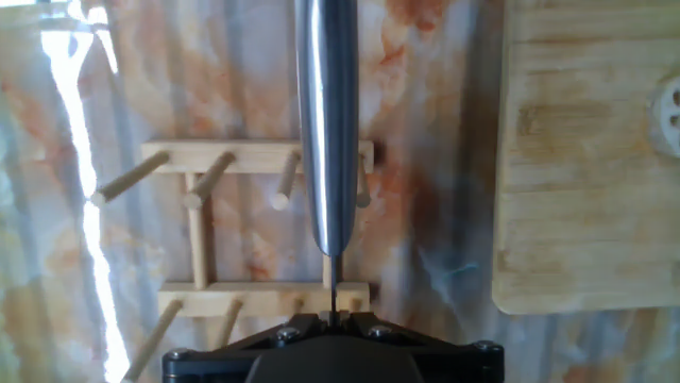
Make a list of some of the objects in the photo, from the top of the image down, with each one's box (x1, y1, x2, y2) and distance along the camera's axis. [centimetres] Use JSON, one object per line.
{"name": "wooden cutting board", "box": [493, 0, 680, 314], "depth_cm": 34.4}
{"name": "wooden peg rack", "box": [90, 139, 374, 382], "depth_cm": 32.9}

